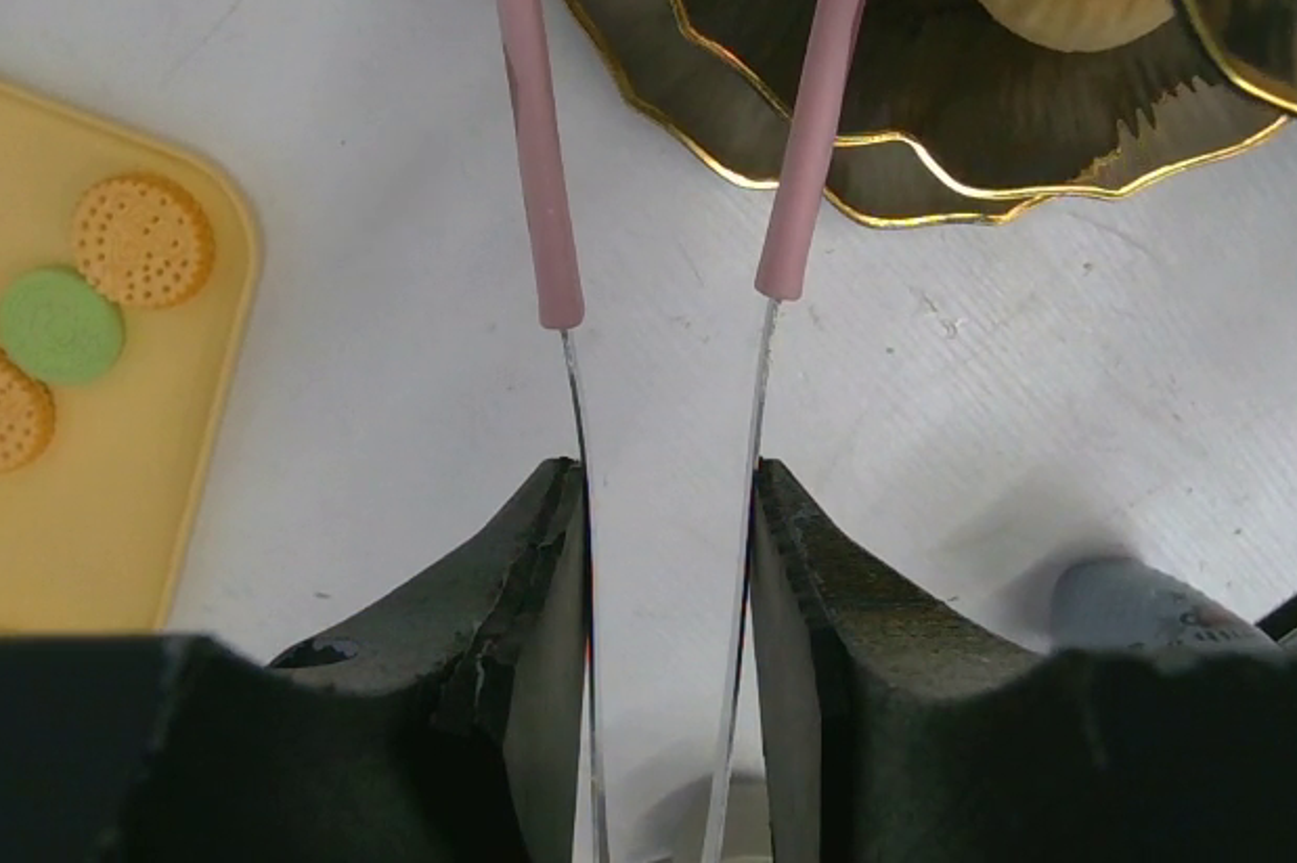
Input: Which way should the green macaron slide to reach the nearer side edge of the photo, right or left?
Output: left
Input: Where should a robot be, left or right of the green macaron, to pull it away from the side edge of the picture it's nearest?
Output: right
